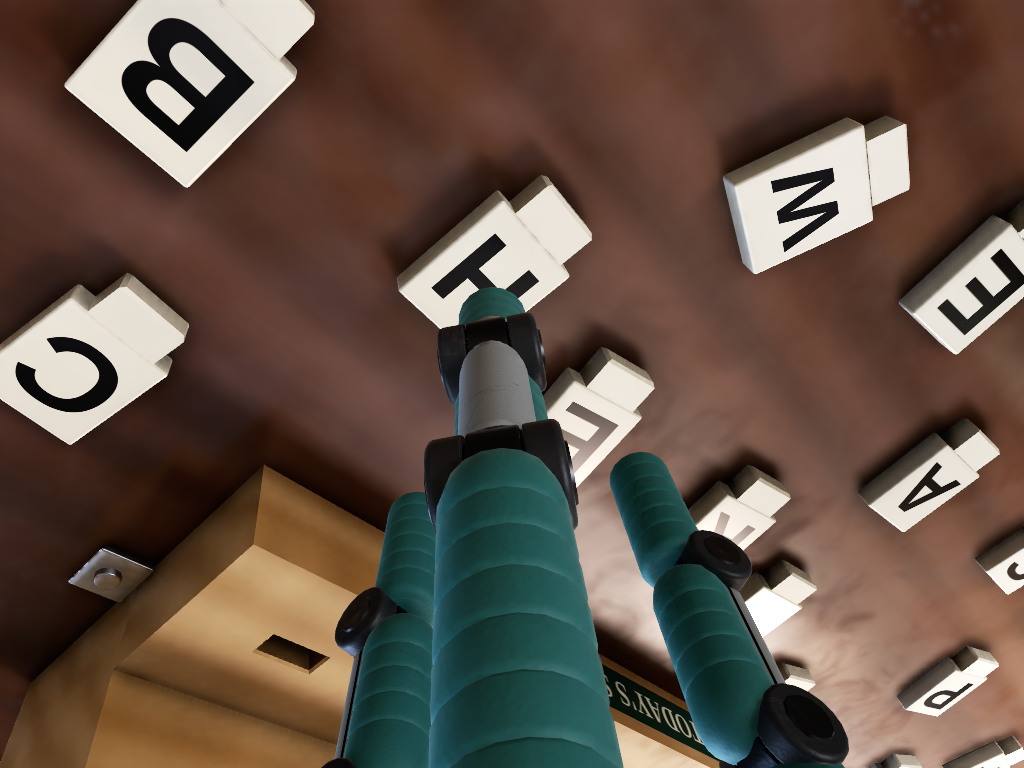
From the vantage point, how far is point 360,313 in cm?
24.1

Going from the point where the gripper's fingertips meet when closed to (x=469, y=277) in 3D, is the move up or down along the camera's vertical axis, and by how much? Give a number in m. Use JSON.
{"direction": "up", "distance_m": 0.055}

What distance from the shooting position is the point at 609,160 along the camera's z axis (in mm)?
227

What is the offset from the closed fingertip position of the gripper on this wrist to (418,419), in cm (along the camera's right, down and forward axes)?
(-3.7, -0.7, 9.7)

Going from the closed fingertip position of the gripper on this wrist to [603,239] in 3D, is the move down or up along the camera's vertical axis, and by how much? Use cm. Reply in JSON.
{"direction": "up", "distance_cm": 6.9}

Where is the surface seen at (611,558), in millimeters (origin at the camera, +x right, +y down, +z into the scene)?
(47, 82, 340)

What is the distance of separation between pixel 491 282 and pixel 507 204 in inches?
1.03

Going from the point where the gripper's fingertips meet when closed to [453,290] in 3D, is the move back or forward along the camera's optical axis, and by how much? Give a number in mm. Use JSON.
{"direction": "forward", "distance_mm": 57}

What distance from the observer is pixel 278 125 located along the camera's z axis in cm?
20.3

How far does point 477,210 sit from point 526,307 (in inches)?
1.42

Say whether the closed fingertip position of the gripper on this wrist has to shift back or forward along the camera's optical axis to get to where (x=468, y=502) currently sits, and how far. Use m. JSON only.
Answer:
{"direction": "back", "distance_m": 0.097}

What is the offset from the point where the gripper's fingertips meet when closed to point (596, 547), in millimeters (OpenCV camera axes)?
(37, 55, 158)

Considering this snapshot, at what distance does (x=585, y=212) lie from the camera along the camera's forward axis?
0.774ft

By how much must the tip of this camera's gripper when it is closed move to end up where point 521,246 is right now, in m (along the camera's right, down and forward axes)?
(0.001, -0.064, 0.053)

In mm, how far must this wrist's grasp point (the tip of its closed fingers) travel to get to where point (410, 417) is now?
104

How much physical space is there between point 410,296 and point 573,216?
0.188ft

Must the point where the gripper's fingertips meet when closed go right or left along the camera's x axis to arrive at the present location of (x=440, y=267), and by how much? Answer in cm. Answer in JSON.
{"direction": "left", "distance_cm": 2.5}

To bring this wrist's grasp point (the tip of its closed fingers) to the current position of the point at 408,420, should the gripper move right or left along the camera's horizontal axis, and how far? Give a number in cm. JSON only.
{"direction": "left", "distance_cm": 4.1}

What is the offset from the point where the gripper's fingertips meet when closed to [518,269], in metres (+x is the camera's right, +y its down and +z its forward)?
(0.000, -0.057, 0.057)

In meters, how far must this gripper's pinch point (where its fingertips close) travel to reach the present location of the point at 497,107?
0.11
